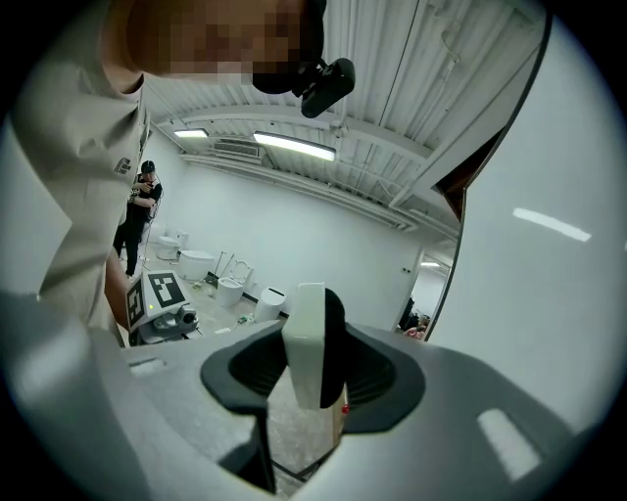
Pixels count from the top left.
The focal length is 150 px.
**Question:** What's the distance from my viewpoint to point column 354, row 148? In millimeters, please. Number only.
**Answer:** 1757

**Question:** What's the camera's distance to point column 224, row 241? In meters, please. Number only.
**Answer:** 2.967

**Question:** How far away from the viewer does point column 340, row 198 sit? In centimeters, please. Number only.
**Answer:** 253.6

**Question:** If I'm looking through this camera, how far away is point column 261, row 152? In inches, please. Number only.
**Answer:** 93.1

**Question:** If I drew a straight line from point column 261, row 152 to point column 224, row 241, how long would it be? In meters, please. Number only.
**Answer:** 1.988

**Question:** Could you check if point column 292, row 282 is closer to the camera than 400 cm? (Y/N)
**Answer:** Y

